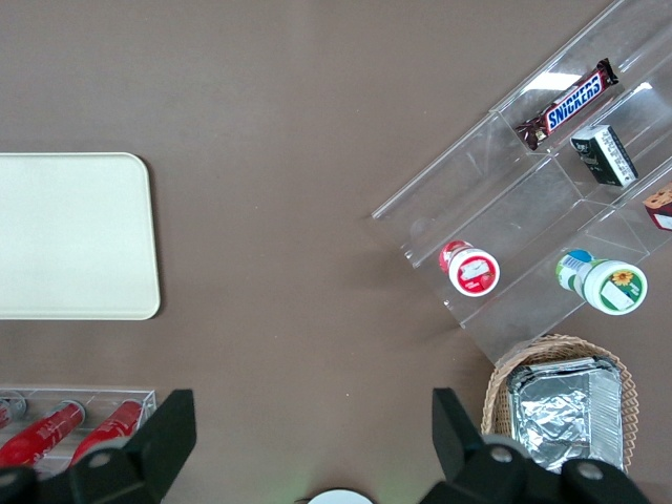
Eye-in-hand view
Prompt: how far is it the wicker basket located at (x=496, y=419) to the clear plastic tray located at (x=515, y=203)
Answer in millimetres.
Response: 322 mm

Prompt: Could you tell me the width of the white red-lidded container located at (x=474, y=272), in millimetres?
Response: 47 mm

